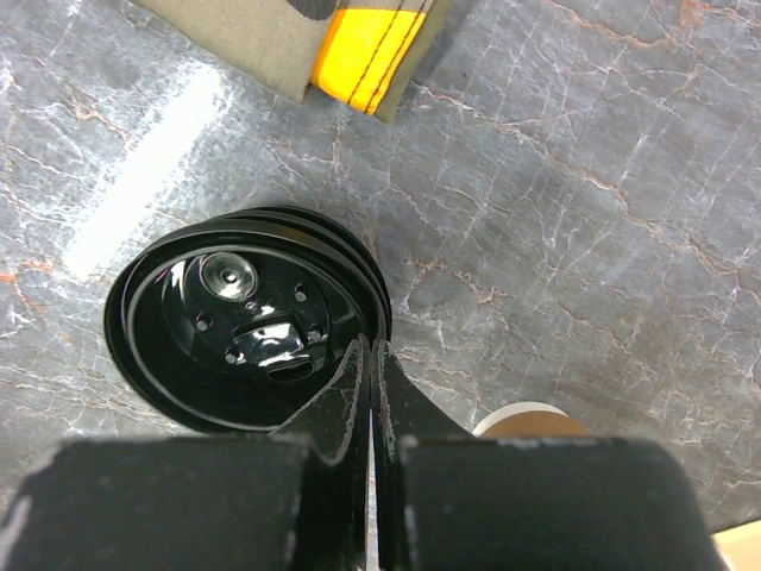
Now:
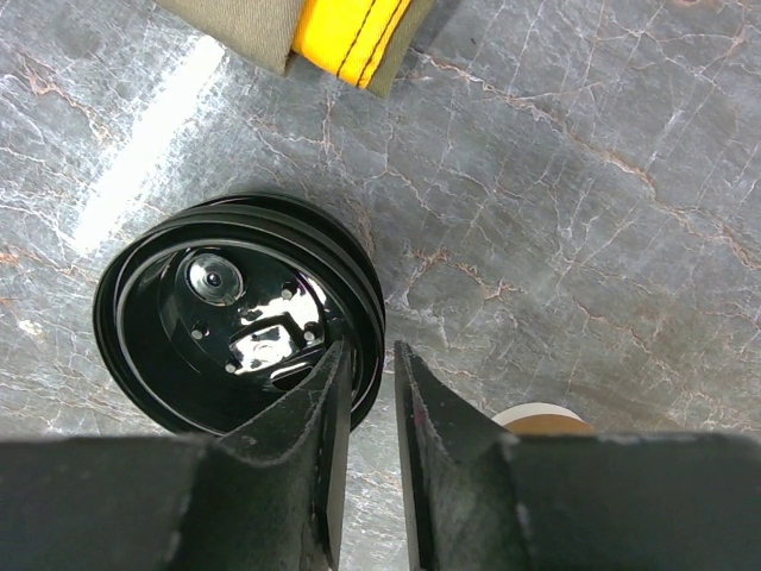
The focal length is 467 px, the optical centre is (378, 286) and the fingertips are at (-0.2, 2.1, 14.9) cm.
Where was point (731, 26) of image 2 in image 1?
[685, 64]
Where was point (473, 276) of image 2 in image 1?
[468, 282]
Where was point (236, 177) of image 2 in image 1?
[254, 193]
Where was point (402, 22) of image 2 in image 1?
[405, 58]
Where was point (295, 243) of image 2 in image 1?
[312, 247]
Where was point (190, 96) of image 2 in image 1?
[217, 122]
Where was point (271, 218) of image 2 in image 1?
[289, 226]
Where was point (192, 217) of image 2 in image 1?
[213, 226]
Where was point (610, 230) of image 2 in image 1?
[589, 240]
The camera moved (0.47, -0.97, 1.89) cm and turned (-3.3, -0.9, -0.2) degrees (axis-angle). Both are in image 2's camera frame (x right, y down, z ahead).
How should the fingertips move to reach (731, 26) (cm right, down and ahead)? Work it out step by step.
Match in image 1: (685, 64)
Lens distortion: small
Corrected for the turn = (685, 64) rotated by (3.3, 0.9, 0.2) degrees = (706, 29)
Shift in x = 706 - 731 = -25 px
Pixels from centre = 706 - 378 = 328 px
Depth = (focal length × move right - pixels from centre × move ahead) / shift = (467 × 0.47 - 328 × 1.89) / (-25) = (219.49 - 619.92) / (-25) = -400.43 / (-25) = 16.0 cm
Right of the camera = (x - centre x) × depth / focal length = (731 - 378) × 16.0 / 467 = 12.1 cm
Down from the camera = (y - centre y) × depth / focal length = (26 - 286) × 16.0 / 467 = -8.9 cm
Offset = (right, down, depth) - fingertips = (12.1, -8.9, 16.0) - (-0.2, 2.1, 14.9) = (12.3, -11.0, 1.1) cm
Is that point where the fingertips would close? no
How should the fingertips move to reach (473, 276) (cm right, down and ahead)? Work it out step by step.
Match in image 1: (468, 282)
Lens distortion: small
Corrected for the turn = (468, 282) rotated by (3.3, 0.9, 0.2) degrees = (476, 255)
Shift in y = 255 - 276 = -21 px
Pixels from centre = 255 - 286 = -31 px
Depth = (focal length × move down - pixels from centre × move ahead) / shift = (467 × (-0.97) - (-31) × 1.89) / (-21) = (-452.99 - (-58.59)) / (-21) = -394.4 / (-21) = 18.8 cm
Right of the camera = (x - centre x) × depth / focal length = (473 - 378) × 18.8 / 467 = 3.8 cm
Down from the camera = (y - centre y) × depth / focal length = (276 - 286) × 18.8 / 467 = -0.4 cm
Offset = (right, down, depth) - fingertips = (3.8, -0.4, 18.8) - (-0.2, 2.1, 14.9) = (4.0, -2.5, 3.9) cm
Is that point where the fingertips would close? no
